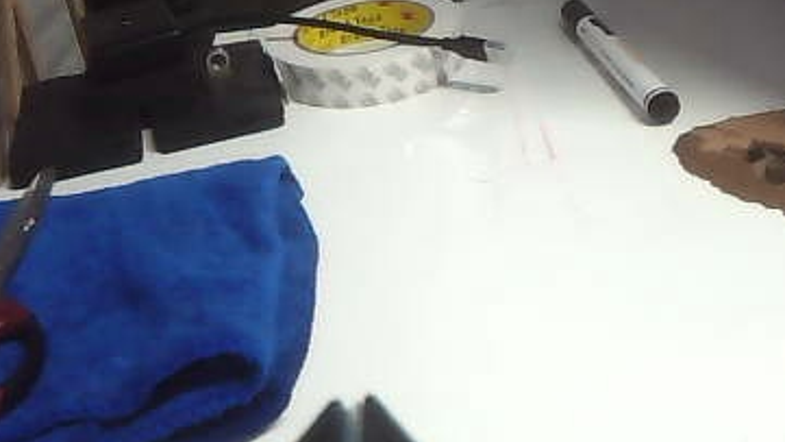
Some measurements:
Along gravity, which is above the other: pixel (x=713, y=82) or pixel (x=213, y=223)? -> Pixel (x=213, y=223)
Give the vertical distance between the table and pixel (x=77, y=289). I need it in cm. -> Approx. 2.9 centimeters
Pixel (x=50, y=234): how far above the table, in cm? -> Approx. 3.0 centimeters
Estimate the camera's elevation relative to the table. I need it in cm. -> Approx. 24.9 centimeters
